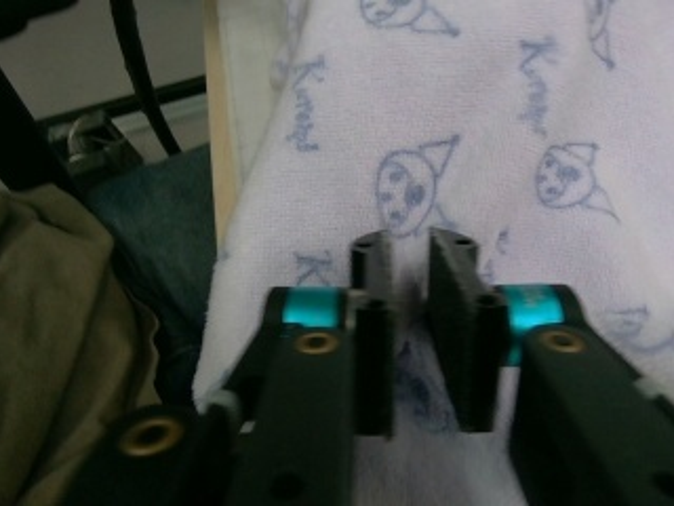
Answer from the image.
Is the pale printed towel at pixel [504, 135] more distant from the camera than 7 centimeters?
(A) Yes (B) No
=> A
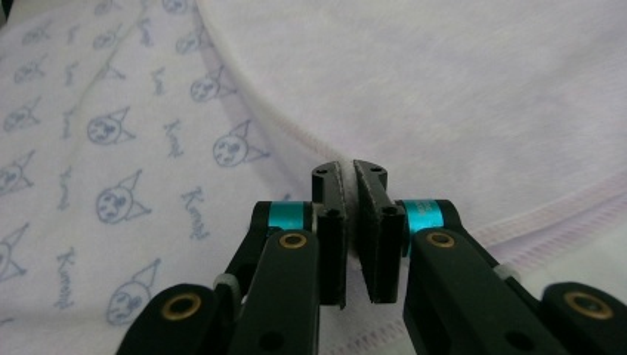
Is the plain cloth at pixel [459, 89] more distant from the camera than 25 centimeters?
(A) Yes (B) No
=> B
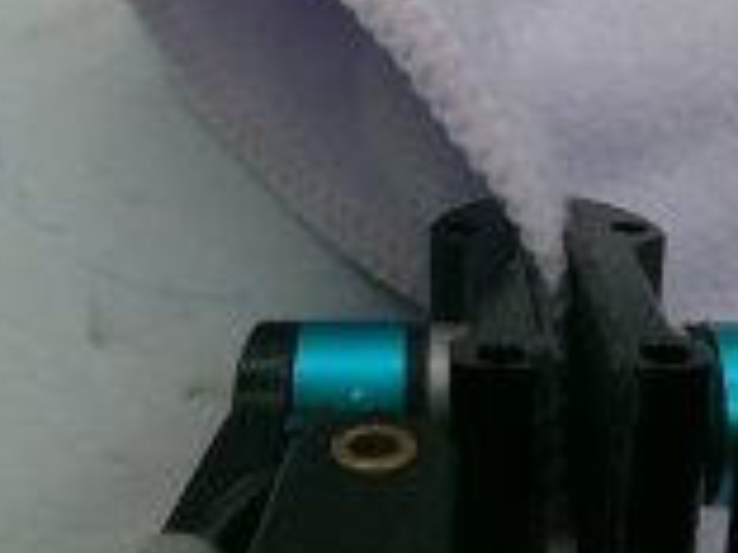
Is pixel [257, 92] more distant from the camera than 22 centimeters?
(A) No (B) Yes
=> A
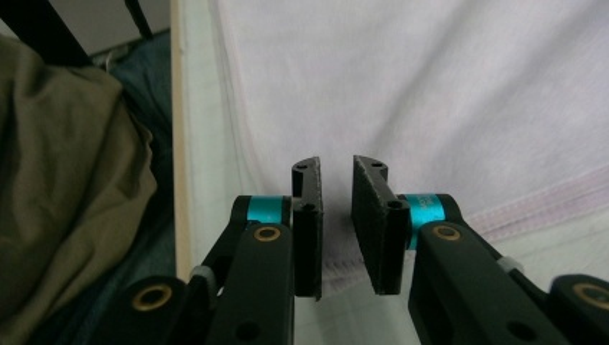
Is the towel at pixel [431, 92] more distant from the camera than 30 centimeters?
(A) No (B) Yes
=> A
